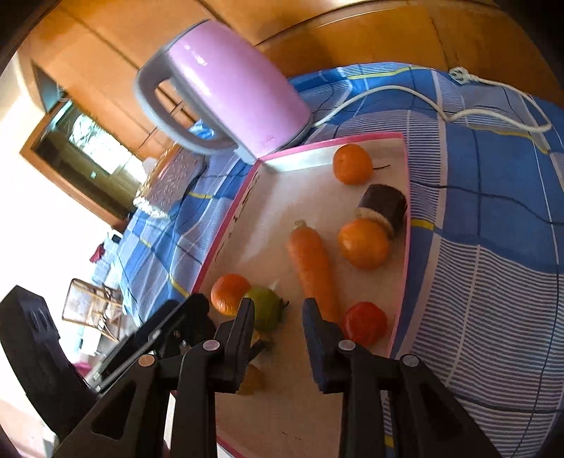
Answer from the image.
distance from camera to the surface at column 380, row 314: 114 millimeters
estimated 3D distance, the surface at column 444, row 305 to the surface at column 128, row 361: 205 millimeters
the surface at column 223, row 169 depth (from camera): 403 millimeters
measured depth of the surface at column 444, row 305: 110 millimeters
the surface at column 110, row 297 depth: 1359 millimeters
